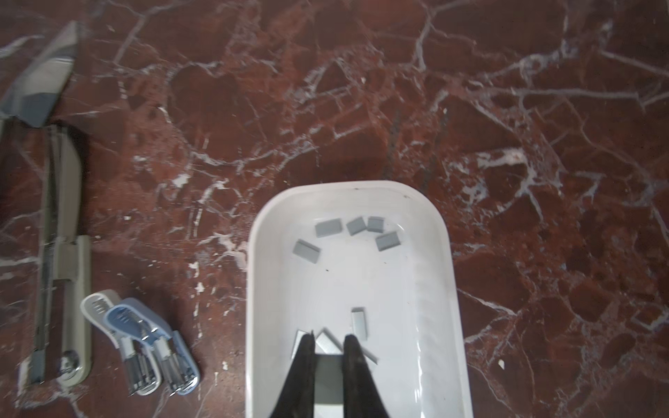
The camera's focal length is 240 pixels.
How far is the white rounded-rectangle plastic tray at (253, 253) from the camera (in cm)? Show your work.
Physical size ≈ 16.5 cm
Edge pixels: (247, 299), (456, 299)
Apparent size = 456 − 247 = 209 px
Depth = focal length × physical size ÷ apparent size = 240 × 16.5 ÷ 209 = 18.9 cm
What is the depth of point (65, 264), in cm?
26.2
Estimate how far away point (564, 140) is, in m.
0.254
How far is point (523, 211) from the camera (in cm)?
24.6
